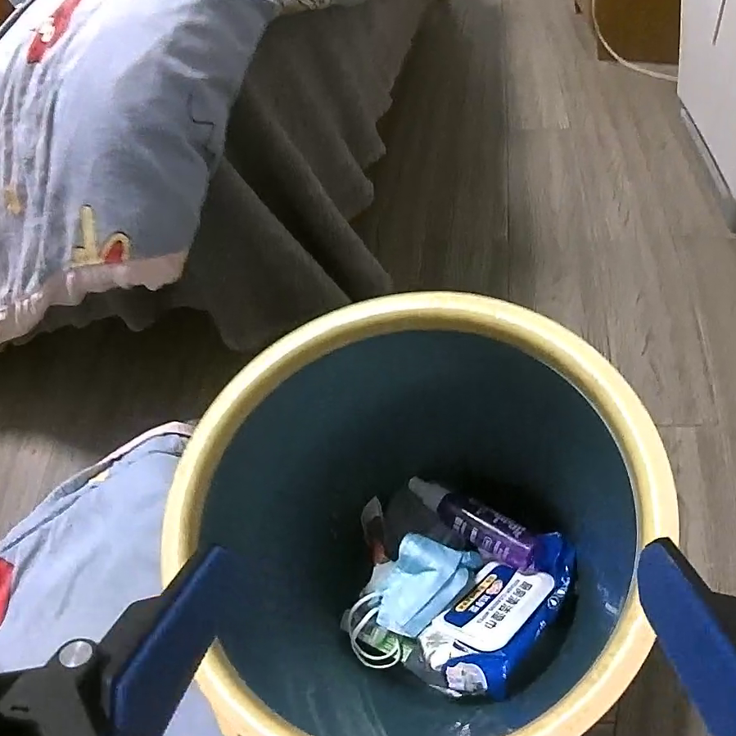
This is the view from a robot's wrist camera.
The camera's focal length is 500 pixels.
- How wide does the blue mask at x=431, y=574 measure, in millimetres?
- 52 mm
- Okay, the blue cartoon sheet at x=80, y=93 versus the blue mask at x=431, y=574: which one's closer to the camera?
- the blue cartoon sheet
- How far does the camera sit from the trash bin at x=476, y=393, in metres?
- 0.320 m
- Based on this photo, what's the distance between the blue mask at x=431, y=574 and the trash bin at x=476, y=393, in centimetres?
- 14.3 cm
